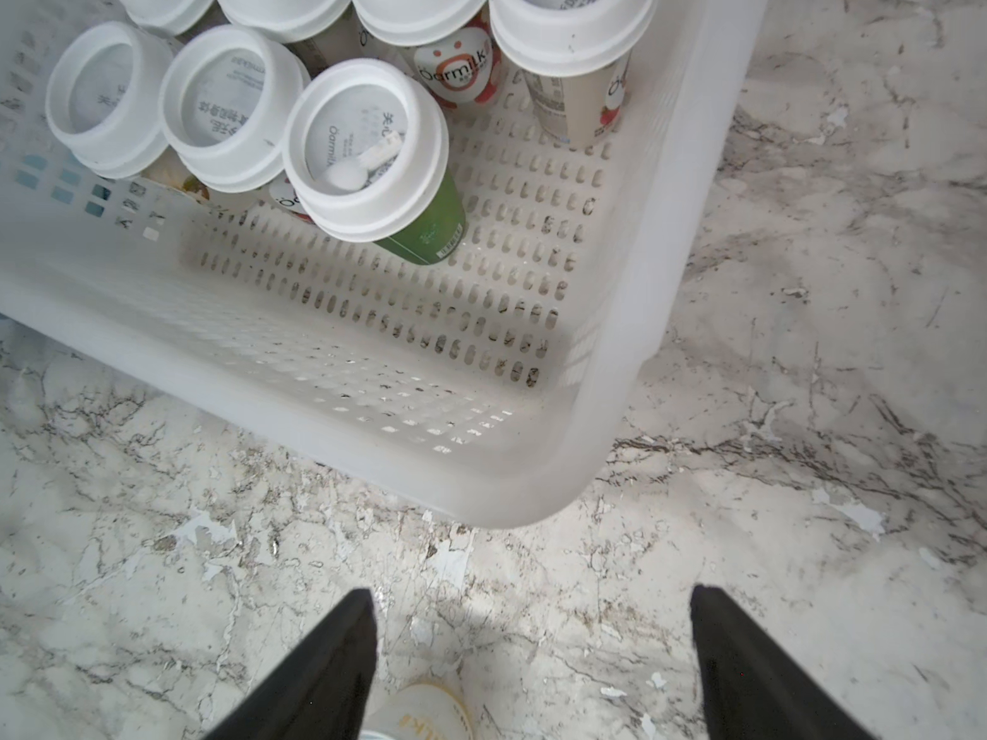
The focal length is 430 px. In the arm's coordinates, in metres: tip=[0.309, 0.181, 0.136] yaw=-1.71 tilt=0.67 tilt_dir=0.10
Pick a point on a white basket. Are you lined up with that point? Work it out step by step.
White basket: pixel (655, 261)
Going straight down, the gripper lands at: (571, 528)
Error right in the picture ~ 0.034 m
Error up in the picture ~ 0.088 m
Picture right, in the arm's axes = (cos(yaw), sin(yaw)) = (cos(-1.71), sin(-1.71)) = (-0.139, -0.990)
Picture up, in the arm's axes = (-sin(yaw), cos(yaw)) = (0.990, -0.139)
Move = error right * picture right + error up * picture up = 0.034 * (-0.139, -0.990) + 0.088 * (0.990, -0.139) = (0.082, -0.046) m
New position = tip + move = (0.309, 0.181) + (0.082, -0.046) = (0.391, 0.135) m
Length of the move = sqrt(0.082**2 + (-0.046)**2) = 0.094 m
Lined up (within 0.02 m)? 0.094 >= 0.02, so no
